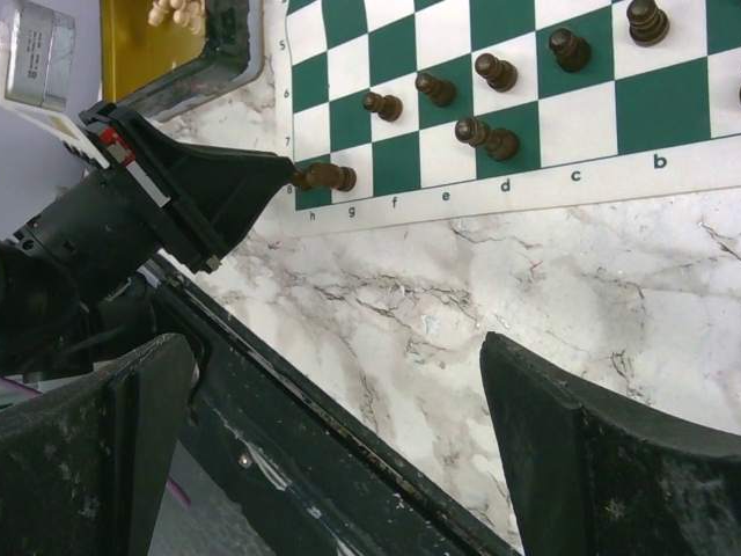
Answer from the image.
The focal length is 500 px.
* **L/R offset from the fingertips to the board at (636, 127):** 141 millimetres to the right
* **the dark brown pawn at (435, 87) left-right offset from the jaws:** 54 millimetres to the right
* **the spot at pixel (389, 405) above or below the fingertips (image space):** below
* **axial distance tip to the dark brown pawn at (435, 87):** 188 millimetres
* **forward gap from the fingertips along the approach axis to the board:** 125 millimetres
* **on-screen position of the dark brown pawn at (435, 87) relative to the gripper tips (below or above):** above
